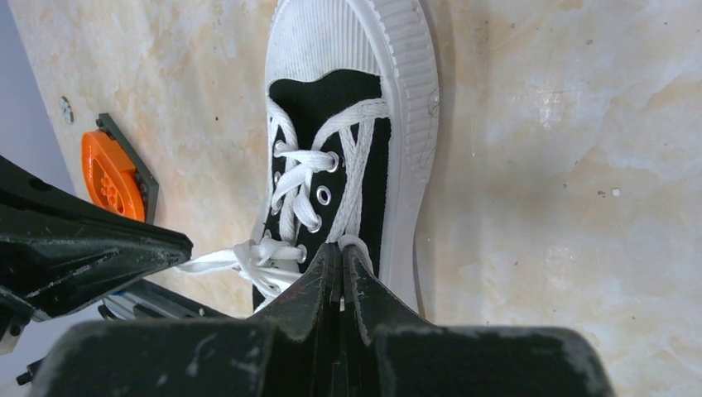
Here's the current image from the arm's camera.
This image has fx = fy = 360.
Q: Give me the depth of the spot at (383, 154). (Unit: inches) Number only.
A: 5.8
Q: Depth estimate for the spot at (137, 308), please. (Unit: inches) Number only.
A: 21.4
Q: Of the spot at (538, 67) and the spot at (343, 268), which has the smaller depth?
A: spot at (343, 268)
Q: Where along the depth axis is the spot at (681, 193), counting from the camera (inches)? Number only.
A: 4.9
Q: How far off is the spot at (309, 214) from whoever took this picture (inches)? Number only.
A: 6.4
